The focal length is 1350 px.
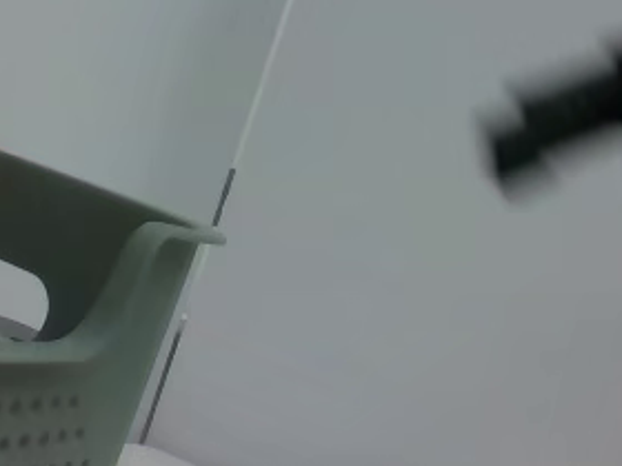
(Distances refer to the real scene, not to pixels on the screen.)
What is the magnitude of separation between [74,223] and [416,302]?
0.491 metres

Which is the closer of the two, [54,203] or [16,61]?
[54,203]

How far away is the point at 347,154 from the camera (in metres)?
0.952

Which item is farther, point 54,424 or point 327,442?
point 327,442

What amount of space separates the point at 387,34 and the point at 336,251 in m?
0.156

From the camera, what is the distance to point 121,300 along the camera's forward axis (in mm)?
365

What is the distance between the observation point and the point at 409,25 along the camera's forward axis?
944 mm

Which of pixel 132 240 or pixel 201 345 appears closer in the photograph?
pixel 132 240

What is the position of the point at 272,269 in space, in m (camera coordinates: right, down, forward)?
(-0.027, 0.026, 0.964)

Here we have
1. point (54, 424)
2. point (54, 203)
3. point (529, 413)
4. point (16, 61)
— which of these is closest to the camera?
point (54, 424)

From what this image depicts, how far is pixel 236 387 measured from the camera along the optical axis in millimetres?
967

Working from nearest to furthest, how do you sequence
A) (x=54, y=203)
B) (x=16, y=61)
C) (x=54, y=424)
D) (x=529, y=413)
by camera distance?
(x=54, y=424), (x=54, y=203), (x=16, y=61), (x=529, y=413)

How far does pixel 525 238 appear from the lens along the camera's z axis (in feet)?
2.982

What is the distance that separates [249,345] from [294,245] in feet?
0.256

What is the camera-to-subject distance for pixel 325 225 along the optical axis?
3.130 feet

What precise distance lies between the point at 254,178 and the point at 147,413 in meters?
0.188

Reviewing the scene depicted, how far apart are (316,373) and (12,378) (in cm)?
62.0

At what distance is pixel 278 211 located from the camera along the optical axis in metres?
0.966

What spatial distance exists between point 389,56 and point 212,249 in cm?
18.8

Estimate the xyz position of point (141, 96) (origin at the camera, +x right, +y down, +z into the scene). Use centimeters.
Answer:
(-10.8, -8.7, 85.4)

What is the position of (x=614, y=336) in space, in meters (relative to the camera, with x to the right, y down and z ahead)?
(0.190, 0.064, 0.888)

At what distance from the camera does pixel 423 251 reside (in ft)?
3.053

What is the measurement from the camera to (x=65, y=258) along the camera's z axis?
0.464m
